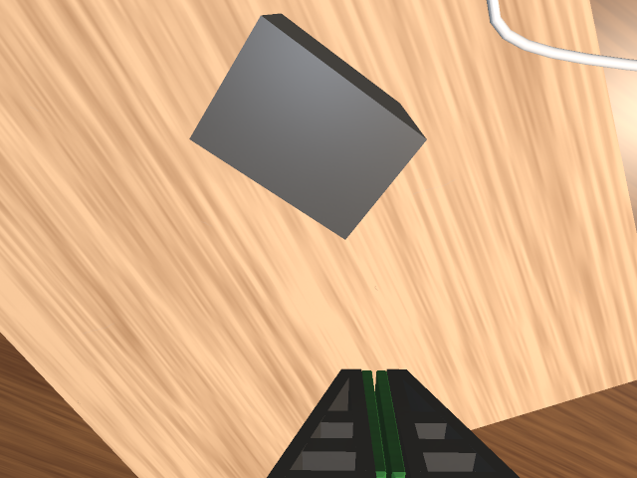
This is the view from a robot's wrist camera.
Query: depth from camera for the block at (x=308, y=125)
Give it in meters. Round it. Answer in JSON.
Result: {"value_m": 0.15}
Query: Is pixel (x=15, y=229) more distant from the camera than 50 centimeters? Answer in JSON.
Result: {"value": false}
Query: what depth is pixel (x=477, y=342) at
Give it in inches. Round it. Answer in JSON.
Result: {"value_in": 10}
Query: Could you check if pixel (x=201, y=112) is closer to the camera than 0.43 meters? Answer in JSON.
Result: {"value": true}
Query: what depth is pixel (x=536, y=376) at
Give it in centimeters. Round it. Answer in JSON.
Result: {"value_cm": 27}
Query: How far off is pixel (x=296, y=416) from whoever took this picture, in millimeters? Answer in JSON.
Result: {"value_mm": 293}
